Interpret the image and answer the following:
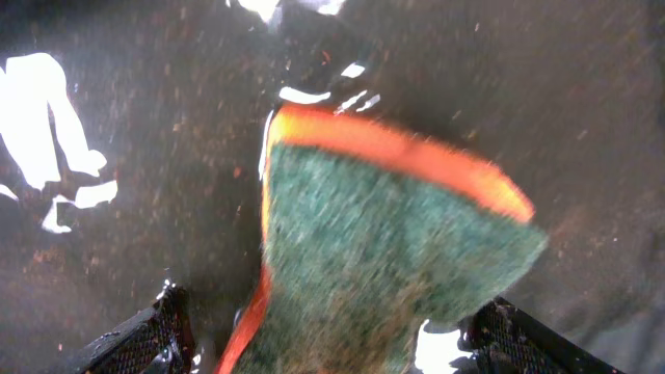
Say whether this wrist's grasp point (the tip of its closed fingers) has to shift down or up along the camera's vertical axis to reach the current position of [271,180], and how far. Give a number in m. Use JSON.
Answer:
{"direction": "up", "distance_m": 0.036}

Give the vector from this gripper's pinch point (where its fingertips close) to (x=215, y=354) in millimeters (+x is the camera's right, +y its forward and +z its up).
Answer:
(-35, 8, -18)

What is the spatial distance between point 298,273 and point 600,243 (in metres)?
0.087

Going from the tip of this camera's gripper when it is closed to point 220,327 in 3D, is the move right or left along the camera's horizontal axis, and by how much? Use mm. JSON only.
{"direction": "left", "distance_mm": 32}

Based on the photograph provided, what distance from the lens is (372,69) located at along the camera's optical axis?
0.080m

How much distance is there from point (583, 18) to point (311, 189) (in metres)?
0.076

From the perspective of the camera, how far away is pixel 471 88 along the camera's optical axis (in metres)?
0.082

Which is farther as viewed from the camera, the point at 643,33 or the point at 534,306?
the point at 534,306

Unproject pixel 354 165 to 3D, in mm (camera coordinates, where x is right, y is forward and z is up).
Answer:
(5, 79, 5)

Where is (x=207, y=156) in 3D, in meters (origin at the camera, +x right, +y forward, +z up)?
(-0.031, 0.084, 0.008)

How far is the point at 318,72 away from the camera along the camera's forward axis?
79mm

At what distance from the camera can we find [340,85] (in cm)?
8.1

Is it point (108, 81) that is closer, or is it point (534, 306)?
point (108, 81)

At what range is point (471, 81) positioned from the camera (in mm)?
82

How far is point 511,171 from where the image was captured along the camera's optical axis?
0.293 feet

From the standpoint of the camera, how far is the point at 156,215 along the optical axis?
0.291ft

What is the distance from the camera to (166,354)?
0.082m

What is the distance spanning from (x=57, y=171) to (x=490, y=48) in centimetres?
11.1

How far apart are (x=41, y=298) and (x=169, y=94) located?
0.234 ft

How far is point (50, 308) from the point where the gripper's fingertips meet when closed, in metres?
0.080

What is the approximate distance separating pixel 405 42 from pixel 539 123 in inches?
1.60

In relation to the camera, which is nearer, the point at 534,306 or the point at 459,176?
the point at 459,176

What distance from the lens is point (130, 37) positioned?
75 mm

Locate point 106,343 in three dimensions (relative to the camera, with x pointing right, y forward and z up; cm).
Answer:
(-4.3, 6.4, -3.0)
